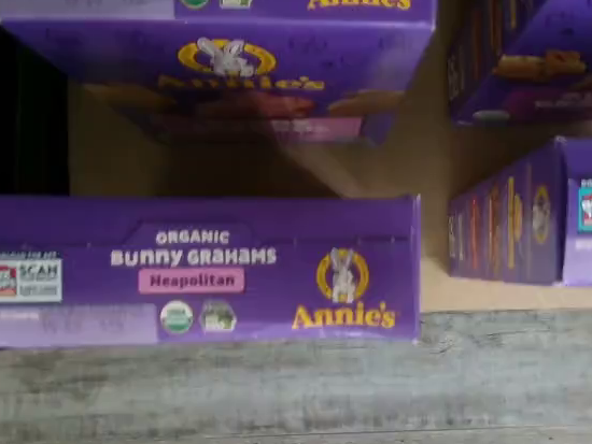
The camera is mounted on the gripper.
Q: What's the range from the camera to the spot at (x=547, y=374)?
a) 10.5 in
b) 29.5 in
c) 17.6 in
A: c) 17.6 in
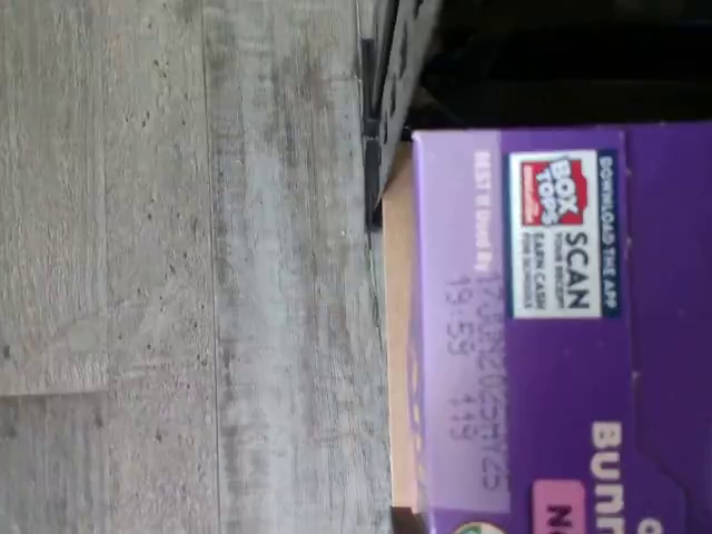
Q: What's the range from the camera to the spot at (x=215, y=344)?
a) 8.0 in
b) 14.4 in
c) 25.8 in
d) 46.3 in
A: b) 14.4 in
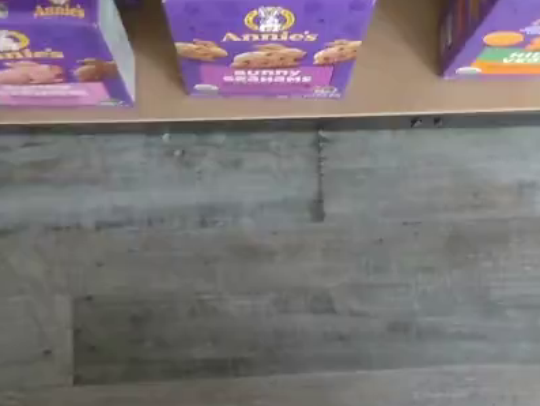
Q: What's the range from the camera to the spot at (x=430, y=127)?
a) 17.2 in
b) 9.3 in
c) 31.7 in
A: c) 31.7 in
